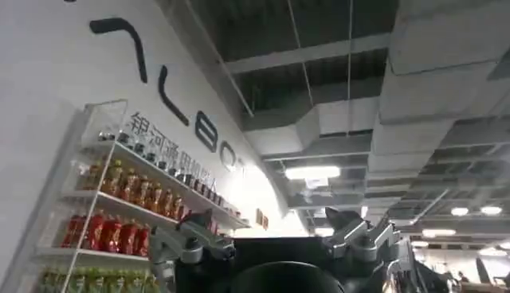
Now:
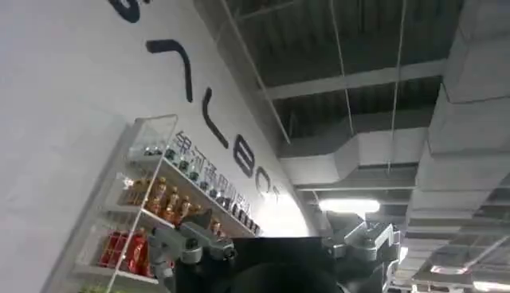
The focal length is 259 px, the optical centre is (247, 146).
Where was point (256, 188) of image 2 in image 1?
[221, 162]
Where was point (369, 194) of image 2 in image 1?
[331, 161]
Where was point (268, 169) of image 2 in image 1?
[233, 142]
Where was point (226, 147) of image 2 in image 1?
[187, 125]
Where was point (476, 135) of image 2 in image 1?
[421, 100]
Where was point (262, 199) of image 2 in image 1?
[228, 172]
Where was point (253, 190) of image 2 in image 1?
[217, 164]
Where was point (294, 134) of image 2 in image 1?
[257, 108]
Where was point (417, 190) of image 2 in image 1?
[372, 155]
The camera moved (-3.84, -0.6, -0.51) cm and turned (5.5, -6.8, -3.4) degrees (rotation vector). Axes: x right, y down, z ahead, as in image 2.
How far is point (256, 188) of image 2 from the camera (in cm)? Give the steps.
In image 1: (221, 162)
Lens distortion: small
Without the rotation = (221, 162) rotated by (-5.5, 6.8, 3.4) degrees = (250, 186)
Shift in x = 250 - 256 = -6 px, too small to triangulate
Estimated depth ≈ 126.1 cm
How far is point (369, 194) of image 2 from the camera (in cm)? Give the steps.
In image 1: (331, 161)
Lens distortion: small
Without the rotation = (331, 161) rotated by (-5.5, 6.8, 3.4) degrees = (366, 194)
Shift in x = 366 - 369 = -3 px, too small to triangulate
Estimated depth ≈ 201.3 cm
